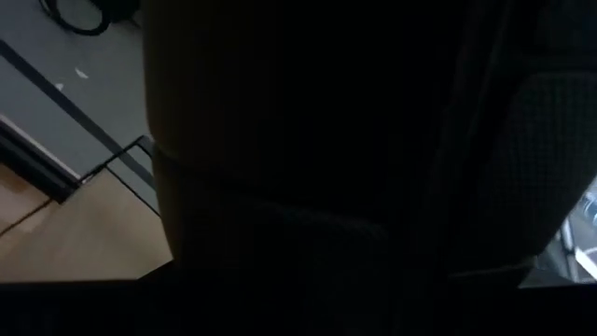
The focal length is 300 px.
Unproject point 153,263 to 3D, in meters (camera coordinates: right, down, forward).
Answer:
(-0.092, 0.058, 0.187)

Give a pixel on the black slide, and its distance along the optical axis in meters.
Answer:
(374,140), 0.052 meters

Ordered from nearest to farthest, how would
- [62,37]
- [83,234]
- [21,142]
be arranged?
[83,234], [21,142], [62,37]

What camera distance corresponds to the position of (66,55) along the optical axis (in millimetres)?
1454

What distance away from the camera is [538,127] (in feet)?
0.167

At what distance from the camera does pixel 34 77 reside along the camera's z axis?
126.2 cm

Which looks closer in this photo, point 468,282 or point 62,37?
point 468,282

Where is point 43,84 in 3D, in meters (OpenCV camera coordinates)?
(-1.108, -0.371, 1.287)

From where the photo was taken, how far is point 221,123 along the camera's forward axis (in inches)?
2.12

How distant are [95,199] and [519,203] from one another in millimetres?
199

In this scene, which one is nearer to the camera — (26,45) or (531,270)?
(531,270)

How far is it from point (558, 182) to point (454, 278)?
27 millimetres

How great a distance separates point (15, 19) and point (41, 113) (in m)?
0.491

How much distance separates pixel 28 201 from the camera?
26.6 centimetres

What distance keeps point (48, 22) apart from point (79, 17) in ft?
0.557

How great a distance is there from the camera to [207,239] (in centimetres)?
6.2

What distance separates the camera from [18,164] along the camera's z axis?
267 mm

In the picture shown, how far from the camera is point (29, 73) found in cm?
125.5
